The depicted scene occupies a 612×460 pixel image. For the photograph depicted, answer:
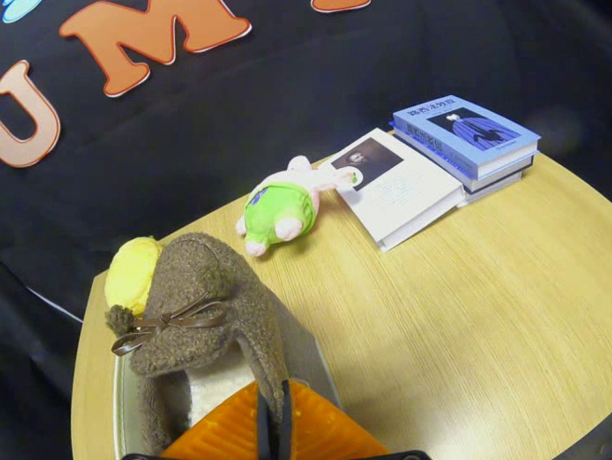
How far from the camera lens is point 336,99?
0.709 metres

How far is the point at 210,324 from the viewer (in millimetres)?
139

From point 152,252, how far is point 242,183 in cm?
34.2

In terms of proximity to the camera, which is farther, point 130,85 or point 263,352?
point 130,85

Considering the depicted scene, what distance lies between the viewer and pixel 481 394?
254 mm

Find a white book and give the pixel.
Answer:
[403, 186]

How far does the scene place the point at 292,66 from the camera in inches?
24.69

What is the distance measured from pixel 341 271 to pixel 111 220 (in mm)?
685

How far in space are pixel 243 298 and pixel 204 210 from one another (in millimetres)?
713

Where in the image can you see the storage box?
(317, 354)

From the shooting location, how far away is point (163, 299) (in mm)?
155

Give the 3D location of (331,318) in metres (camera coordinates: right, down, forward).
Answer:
(0.037, 0.139, 0.405)

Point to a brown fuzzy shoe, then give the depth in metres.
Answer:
(192, 303), 0.148 metres

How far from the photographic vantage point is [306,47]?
23.61 inches

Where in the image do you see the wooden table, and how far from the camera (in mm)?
(490, 317), 321 mm

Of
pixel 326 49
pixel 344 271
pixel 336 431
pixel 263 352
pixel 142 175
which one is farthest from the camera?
pixel 142 175

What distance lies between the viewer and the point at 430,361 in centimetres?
31.1

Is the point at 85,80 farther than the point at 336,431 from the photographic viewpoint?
Yes

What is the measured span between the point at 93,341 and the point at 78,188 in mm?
469

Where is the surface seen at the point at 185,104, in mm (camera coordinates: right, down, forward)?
(-270, -342, 621)

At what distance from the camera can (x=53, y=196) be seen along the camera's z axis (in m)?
0.637
